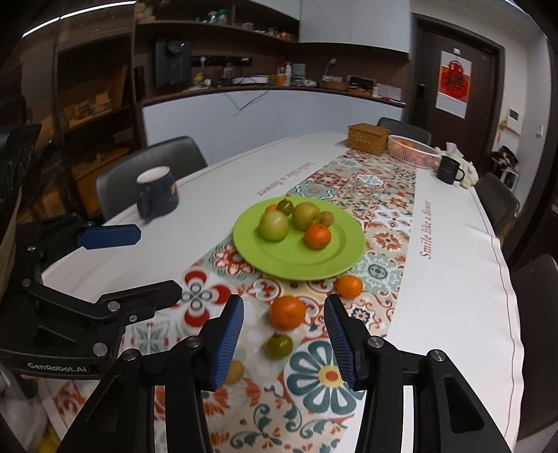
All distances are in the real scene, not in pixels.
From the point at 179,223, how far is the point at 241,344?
0.282 m

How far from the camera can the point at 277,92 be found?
1.478 m

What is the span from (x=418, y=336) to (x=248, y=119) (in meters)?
1.488

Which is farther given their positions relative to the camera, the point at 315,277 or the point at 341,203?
the point at 341,203

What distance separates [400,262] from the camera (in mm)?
333

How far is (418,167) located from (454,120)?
159.3cm

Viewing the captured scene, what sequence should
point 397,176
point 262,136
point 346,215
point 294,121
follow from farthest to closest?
point 294,121, point 262,136, point 397,176, point 346,215

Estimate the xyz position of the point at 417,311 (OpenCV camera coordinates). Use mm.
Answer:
(195, 117, 252)

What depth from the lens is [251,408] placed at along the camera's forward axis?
161 millimetres

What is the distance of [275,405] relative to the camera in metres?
0.165

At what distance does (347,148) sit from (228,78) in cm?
118.7

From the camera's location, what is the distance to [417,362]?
2.47 inches

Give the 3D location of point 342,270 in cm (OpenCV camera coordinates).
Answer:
(8.6, 5.9, 29.0)

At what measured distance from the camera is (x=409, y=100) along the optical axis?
155.9 centimetres

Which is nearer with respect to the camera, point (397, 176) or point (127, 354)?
point (127, 354)

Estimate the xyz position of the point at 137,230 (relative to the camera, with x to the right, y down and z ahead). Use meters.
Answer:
(-0.120, 0.002, 0.161)

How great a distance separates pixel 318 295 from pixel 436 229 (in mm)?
350

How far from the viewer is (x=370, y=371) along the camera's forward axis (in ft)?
0.207

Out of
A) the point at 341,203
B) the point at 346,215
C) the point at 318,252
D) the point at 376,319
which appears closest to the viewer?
the point at 376,319

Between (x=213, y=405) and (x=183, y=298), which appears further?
(x=183, y=298)

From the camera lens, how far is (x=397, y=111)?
1.495 metres

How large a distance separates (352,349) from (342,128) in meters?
2.089

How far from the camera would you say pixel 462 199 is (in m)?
0.574
